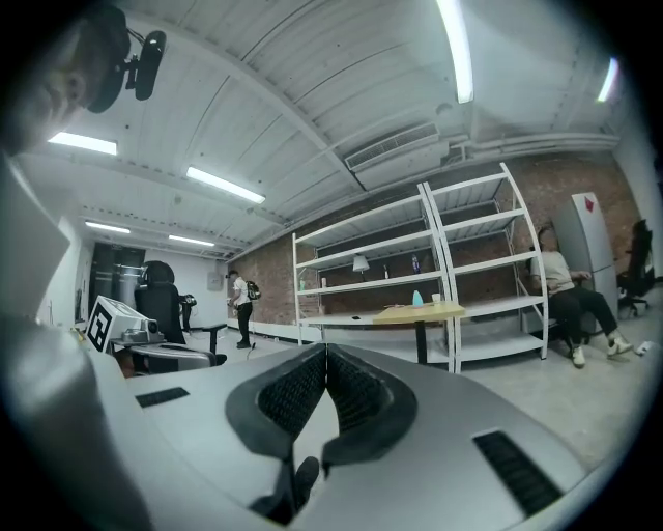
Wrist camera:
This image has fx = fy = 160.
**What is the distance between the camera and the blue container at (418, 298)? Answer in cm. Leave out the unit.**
114.8

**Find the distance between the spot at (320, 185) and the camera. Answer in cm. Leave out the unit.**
262.5

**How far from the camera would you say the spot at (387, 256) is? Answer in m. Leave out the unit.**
2.211

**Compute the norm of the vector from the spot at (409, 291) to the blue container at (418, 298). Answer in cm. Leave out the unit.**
95.4

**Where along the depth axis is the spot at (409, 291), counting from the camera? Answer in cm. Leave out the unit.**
200.7

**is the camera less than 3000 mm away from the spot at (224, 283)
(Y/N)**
N.

